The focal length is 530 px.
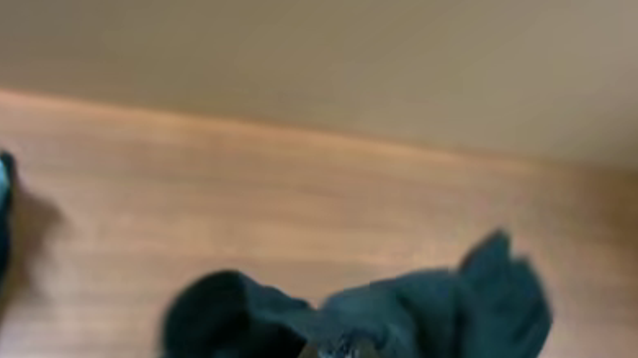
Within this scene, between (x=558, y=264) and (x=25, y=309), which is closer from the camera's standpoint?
(x=25, y=309)

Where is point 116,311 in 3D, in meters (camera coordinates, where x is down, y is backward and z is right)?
(0.122, -0.496, -0.185)

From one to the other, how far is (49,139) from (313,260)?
1.005ft

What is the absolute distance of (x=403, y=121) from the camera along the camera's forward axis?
26.34 inches

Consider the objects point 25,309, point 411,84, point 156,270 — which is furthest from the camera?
point 411,84

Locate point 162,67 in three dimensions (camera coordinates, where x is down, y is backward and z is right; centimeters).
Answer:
(-11.8, -56.8, -16.5)

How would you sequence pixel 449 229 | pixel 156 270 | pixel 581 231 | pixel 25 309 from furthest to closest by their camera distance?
pixel 581 231 → pixel 449 229 → pixel 156 270 → pixel 25 309

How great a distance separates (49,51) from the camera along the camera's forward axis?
0.542 meters

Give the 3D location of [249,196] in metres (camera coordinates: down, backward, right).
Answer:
(0.020, -0.598, -0.077)

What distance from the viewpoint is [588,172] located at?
2.537 feet

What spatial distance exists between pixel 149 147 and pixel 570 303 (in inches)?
20.90

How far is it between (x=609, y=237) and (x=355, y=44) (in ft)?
1.497

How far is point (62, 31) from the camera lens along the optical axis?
0.521m

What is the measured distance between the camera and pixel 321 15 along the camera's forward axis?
0.511 m

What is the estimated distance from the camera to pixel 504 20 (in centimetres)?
52.3

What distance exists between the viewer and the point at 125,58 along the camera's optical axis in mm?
554

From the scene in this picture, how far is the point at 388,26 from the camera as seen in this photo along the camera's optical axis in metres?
0.528

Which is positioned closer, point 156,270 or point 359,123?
point 156,270

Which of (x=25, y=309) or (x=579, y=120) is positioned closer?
(x=25, y=309)

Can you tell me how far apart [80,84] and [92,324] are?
0.259 meters

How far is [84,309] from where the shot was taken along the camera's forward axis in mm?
490

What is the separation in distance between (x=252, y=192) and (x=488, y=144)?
13.21 inches
